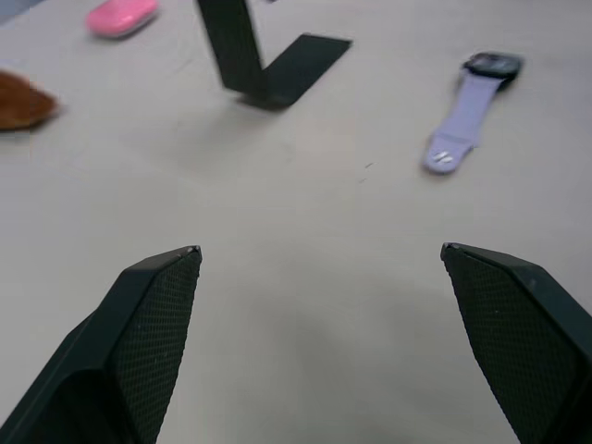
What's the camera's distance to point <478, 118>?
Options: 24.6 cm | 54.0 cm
24.6 cm
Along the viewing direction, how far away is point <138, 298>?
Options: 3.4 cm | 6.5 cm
6.5 cm
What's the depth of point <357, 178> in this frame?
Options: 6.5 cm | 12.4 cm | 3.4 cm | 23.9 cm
23.9 cm
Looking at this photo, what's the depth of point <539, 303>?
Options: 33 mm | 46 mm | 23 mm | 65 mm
65 mm
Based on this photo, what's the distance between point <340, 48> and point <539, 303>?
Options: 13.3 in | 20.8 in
13.3 in
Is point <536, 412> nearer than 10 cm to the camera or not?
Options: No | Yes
Yes
